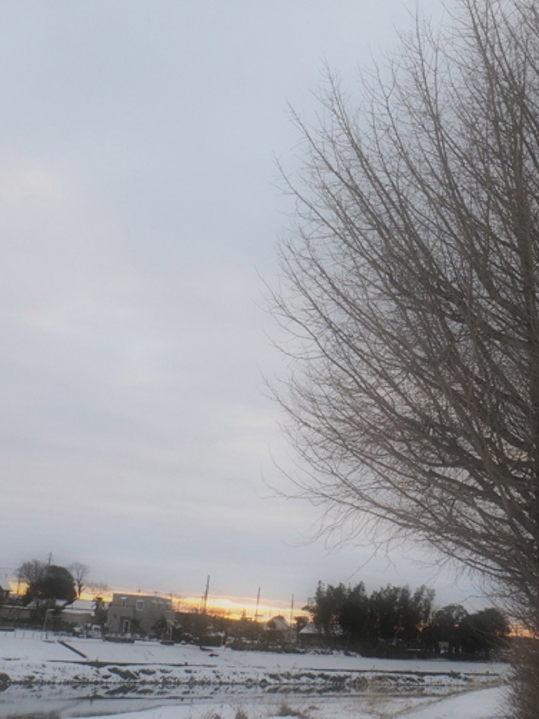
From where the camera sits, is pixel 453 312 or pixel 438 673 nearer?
pixel 453 312

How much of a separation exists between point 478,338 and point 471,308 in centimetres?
29

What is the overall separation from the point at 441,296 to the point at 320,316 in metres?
1.34

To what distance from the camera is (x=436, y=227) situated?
26.0ft

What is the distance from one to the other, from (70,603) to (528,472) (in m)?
80.1

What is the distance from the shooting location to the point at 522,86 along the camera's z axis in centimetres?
785

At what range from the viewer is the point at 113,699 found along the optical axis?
28128 millimetres

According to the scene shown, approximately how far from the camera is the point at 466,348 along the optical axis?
24.9 feet

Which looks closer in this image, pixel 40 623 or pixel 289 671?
pixel 289 671

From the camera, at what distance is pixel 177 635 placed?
6743 centimetres

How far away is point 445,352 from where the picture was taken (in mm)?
7285

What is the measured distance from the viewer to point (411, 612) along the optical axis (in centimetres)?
6611

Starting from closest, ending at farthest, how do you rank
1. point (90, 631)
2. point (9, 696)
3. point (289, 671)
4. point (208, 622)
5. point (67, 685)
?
point (9, 696) < point (67, 685) < point (289, 671) < point (90, 631) < point (208, 622)

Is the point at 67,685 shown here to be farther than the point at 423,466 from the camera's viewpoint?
Yes

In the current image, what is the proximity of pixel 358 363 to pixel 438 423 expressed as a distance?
3.30 feet

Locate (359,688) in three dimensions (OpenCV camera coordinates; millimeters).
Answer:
(4144, 14494, 38472)

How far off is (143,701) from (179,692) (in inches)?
193

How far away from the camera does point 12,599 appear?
75524 mm

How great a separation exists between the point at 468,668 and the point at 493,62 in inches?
2481

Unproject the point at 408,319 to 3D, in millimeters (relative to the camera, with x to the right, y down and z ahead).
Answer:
(1256, -364, 7491)

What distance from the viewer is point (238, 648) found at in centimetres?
6466

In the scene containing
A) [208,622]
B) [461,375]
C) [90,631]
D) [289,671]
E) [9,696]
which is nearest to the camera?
[461,375]

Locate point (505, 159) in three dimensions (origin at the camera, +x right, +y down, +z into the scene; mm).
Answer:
(2224, -1887, 7647)
